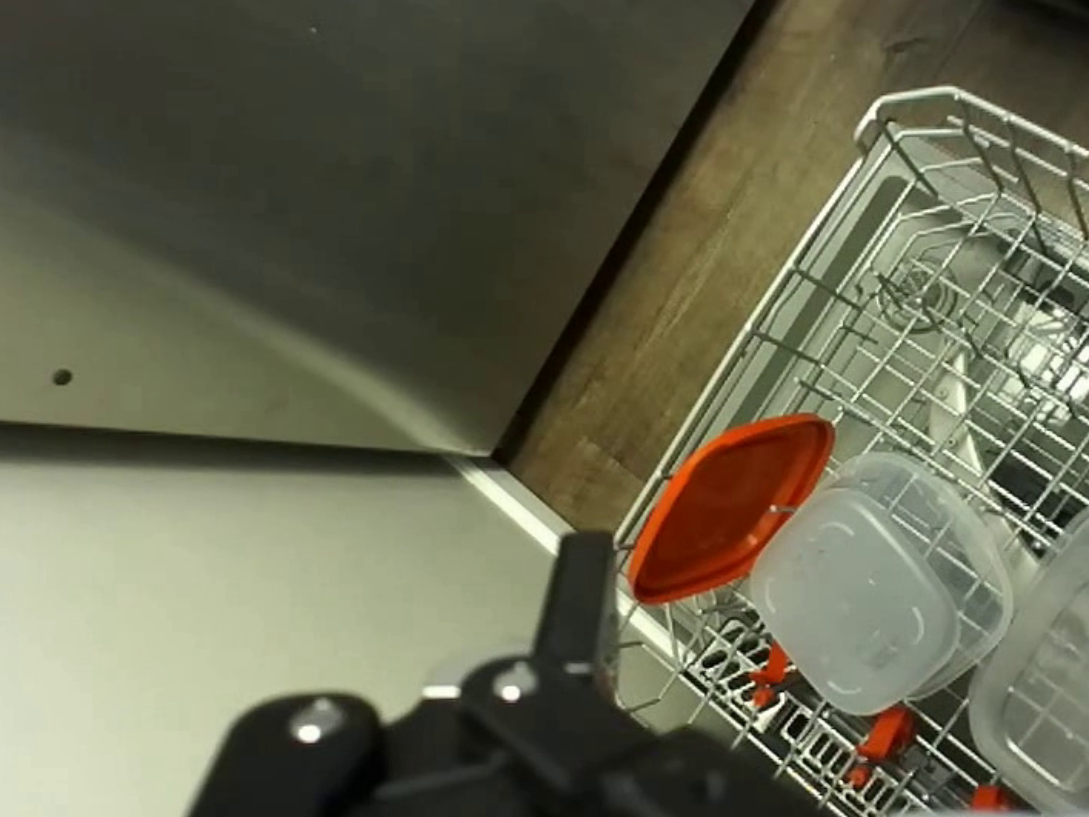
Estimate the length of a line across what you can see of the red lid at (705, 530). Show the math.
True size ~ 17.6 cm
Endpoints: (647, 605), (796, 415)
Size in pixels = sqrt((796 - 647)**2 + (605 - 415)**2) = 241 px
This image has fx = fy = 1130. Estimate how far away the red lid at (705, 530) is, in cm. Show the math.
Depth = focal length * true size / size in pixels = 1130 * 17.6 / 241 = 82.5 cm
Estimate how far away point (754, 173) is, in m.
1.462
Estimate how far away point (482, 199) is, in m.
1.193
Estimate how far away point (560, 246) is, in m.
1.367
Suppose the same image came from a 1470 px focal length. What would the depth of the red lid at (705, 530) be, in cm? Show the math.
Depth = focal length * true size / size in pixels = 1470 * 17.6 / 241 = 107.4 cm
